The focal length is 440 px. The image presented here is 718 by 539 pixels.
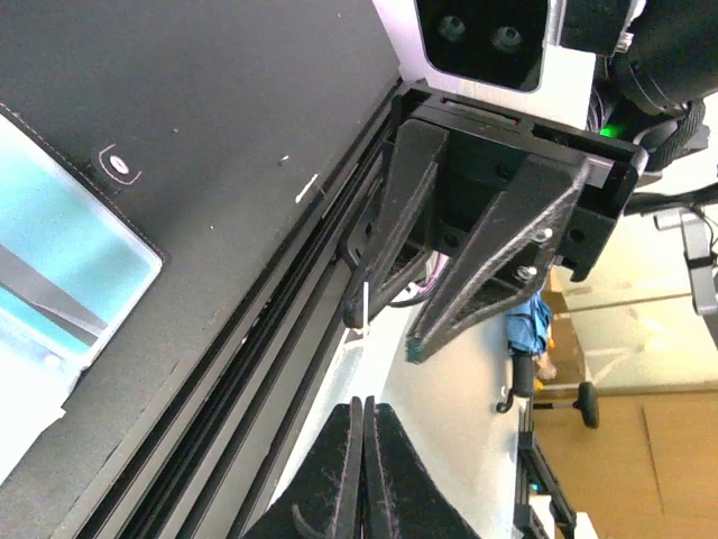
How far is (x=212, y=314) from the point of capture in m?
0.26

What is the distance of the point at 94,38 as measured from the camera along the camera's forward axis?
22.8cm

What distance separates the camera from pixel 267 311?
304 mm

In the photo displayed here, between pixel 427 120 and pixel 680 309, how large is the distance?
355.1cm

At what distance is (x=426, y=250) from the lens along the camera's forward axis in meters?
0.19

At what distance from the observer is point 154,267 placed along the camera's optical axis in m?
0.22

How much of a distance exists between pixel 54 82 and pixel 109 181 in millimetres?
50

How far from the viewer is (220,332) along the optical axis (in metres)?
0.26

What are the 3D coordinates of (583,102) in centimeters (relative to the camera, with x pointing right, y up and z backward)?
(9.6, 7.3, -18.7)

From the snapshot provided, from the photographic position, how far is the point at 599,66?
0.21 metres

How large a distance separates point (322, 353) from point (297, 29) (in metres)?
0.29

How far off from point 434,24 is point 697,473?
153.86 inches

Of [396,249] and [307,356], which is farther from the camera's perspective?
[307,356]

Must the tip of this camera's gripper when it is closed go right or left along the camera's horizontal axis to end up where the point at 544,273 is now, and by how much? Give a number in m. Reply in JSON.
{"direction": "right", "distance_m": 0.074}

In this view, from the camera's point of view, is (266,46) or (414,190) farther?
(266,46)

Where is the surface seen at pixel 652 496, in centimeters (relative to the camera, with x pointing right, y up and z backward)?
(198.8, -151.9, -296.0)

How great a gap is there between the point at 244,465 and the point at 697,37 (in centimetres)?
29.7

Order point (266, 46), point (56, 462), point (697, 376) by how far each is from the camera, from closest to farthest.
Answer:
1. point (56, 462)
2. point (266, 46)
3. point (697, 376)

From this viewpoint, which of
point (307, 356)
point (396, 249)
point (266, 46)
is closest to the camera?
point (396, 249)

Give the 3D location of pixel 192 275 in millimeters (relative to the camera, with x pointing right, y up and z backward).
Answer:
(-96, -1, -253)

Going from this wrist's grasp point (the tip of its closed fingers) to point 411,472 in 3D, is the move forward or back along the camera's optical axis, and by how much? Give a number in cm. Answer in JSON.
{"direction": "back", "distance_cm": 3.3}

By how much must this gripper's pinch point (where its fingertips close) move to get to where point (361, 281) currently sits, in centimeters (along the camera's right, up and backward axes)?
(0.0, 3.0, -5.2)

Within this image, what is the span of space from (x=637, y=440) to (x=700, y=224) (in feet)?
11.03

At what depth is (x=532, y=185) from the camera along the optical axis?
14.7 cm

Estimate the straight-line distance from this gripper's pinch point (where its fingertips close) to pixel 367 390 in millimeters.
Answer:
282

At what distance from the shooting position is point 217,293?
10.44 inches
